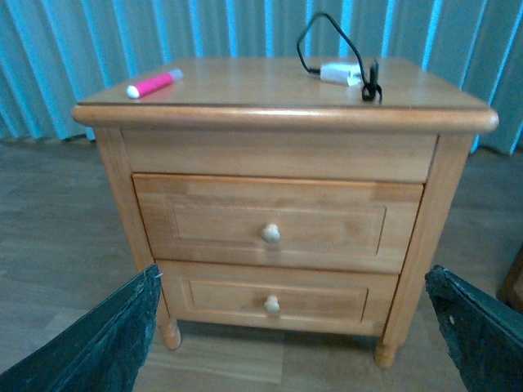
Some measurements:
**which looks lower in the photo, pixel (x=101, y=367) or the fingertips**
Pixel (x=101, y=367) is lower in the photo.

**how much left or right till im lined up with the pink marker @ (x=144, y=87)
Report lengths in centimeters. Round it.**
To be in line with the pink marker @ (x=144, y=87), the fingertips should slide 15 centimeters left.

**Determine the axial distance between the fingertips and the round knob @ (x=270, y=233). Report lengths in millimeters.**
The approach depth from the fingertips to the round knob @ (x=270, y=233) is about 274 millimeters.

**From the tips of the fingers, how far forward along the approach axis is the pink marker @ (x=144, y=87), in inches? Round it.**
Only counting the approach direction, the pink marker @ (x=144, y=87) is forward of the fingertip plane by 13 inches.

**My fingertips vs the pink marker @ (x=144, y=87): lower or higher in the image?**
The fingertips are lower in the image.

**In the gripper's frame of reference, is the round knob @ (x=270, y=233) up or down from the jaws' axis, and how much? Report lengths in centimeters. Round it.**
The up/down move of the end effector in its own frame that lines it up with the round knob @ (x=270, y=233) is 18 centimeters down.

